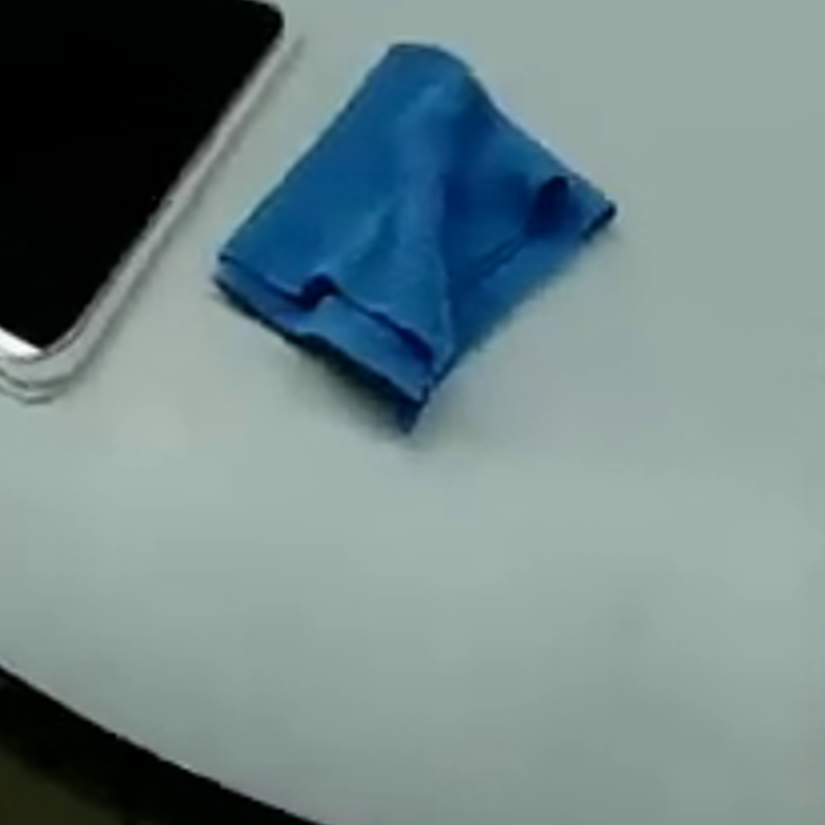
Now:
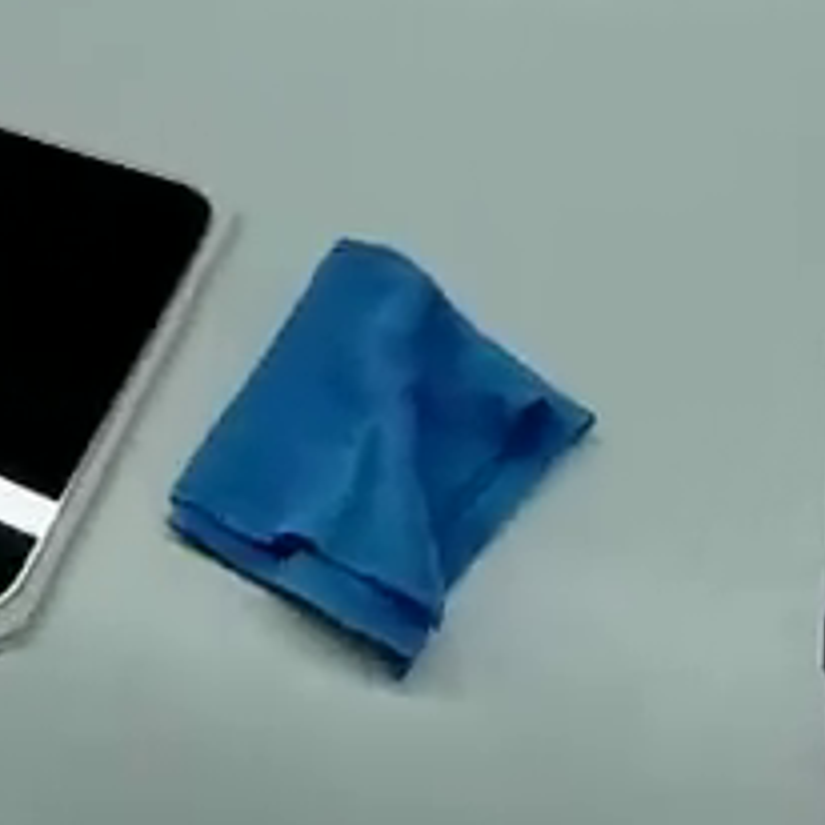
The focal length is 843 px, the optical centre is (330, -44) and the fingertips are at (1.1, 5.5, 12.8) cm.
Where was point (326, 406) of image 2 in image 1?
[364, 183]
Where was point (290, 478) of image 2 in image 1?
[324, 235]
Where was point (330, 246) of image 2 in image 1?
[385, 50]
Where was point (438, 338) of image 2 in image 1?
[472, 128]
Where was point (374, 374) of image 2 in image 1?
[410, 157]
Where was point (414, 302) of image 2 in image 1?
[454, 96]
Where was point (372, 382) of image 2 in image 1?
[407, 164]
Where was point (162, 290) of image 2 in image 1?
[230, 86]
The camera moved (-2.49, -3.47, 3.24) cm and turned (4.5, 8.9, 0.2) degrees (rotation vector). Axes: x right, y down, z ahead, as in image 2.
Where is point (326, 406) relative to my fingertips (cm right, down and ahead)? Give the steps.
Match in image 1: (364, 183)
Lens distortion: too large to triangulate
Depth by eye ≈ 19.3 cm
Right of the camera ≈ -0.1 cm
Down from the camera ≈ 11.5 cm
Offset = (right, down, depth) − fingertips = (-0.1, 11.5, 19.3) − (1.1, 5.5, 12.8) = (-1.2, 6.0, 6.5) cm
Between the fingers? no
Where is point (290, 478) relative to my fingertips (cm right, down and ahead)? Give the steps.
Match in image 1: (324, 235)
Lens distortion: too large to triangulate
Depth by eye ≈ 17.6 cm
Right of the camera ≈ -1.0 cm
Down from the camera ≈ 12.7 cm
Offset = (right, down, depth) − fingertips = (-1.0, 12.7, 17.6) − (1.1, 5.5, 12.8) = (-2.1, 7.2, 4.8) cm
Between the fingers? no
